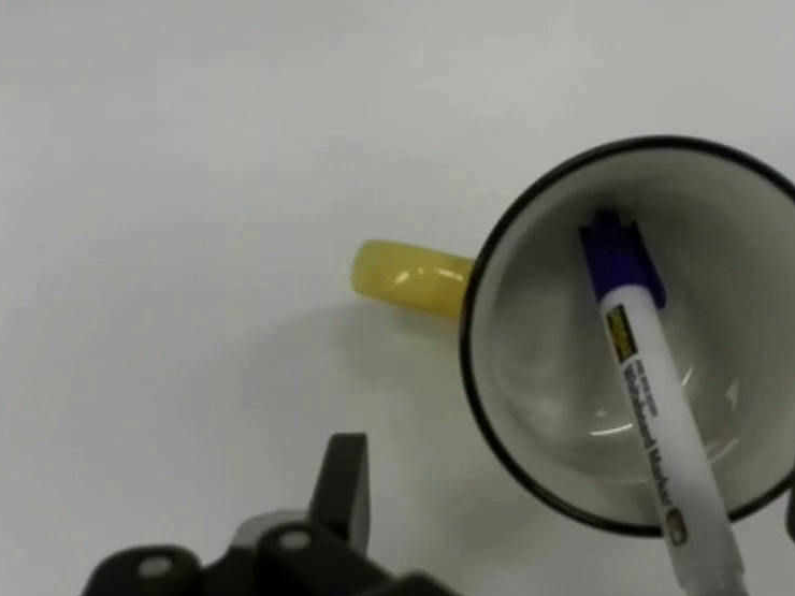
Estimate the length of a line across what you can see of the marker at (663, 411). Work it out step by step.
Physical size ≈ 1.4 cm
Endpoints: (635, 419), (689, 404)
Size in pixels = √((689 - 635)² + (419 - 404)²) = 56 px
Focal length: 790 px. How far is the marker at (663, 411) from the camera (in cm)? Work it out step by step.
Depth = focal length · physical size / size in pixels = 790 · 1.4 / 56 = 19.8 cm
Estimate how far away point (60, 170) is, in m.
0.266
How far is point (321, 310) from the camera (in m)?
0.270
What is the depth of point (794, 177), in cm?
26.8
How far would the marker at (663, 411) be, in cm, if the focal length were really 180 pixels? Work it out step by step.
Depth = focal length · physical size / size in pixels = 180 · 1.4 / 56 = 4.5 cm
